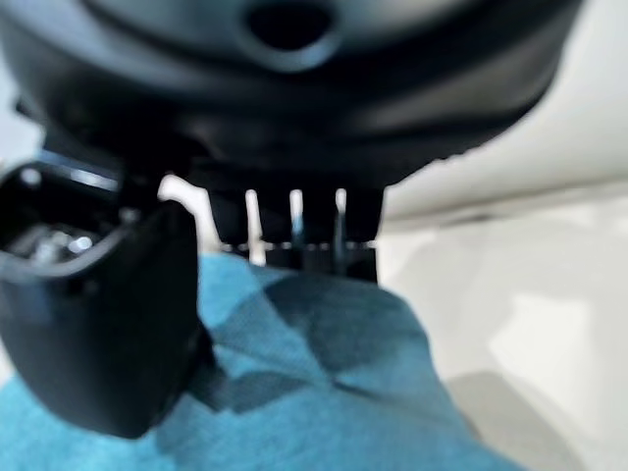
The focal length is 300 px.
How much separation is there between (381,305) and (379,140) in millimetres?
69

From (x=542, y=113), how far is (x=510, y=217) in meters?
0.10

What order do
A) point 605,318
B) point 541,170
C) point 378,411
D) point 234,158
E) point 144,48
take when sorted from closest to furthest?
point 144,48 < point 234,158 < point 378,411 < point 605,318 < point 541,170

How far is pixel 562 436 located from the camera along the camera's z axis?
200mm

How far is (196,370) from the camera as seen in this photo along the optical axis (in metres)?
0.10

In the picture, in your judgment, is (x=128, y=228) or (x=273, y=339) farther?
(x=273, y=339)

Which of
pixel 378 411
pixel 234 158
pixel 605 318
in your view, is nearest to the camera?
pixel 234 158

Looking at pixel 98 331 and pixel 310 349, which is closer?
pixel 98 331

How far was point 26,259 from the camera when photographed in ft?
0.20

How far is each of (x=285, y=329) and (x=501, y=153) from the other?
0.26m

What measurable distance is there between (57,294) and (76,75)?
0.133 feet

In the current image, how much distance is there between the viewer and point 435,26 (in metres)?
0.04

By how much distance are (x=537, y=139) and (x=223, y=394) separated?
28.9 centimetres

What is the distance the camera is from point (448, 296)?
29.2 centimetres

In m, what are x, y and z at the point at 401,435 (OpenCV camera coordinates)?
(0.025, 0.052, 0.082)

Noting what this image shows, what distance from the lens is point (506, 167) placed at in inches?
10.24

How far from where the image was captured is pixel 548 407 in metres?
0.21

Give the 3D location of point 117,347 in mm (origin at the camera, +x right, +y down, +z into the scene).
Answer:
(-46, 24, 70)

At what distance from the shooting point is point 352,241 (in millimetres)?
149

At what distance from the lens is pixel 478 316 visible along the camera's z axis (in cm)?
26.7

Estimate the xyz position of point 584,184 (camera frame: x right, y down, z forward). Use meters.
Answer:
(0.229, -0.051, 0.246)

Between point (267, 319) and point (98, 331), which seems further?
point (267, 319)

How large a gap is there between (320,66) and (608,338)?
0.930ft
